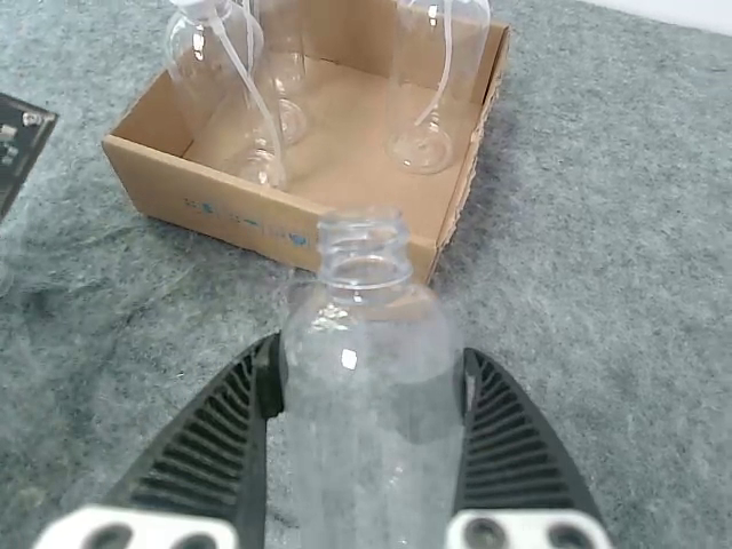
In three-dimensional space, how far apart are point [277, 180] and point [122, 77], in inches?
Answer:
5 in
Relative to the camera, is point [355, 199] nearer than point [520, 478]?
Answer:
No
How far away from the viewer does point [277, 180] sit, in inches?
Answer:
11 in
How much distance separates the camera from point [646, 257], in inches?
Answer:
11 in
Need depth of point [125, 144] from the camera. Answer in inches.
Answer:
9 in
